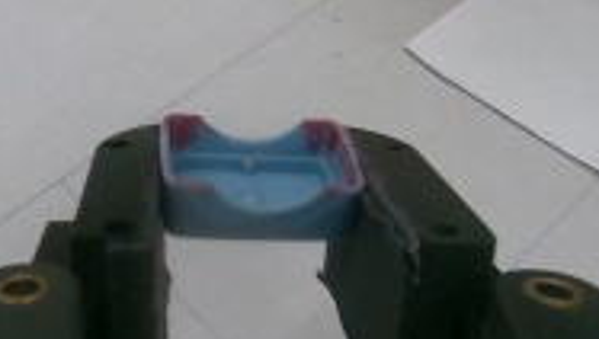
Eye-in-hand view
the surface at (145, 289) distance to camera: 7.5 cm
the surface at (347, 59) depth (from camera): 20.2 cm
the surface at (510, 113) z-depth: 19.2 cm
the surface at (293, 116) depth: 18.8 cm
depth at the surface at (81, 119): 18.2 cm
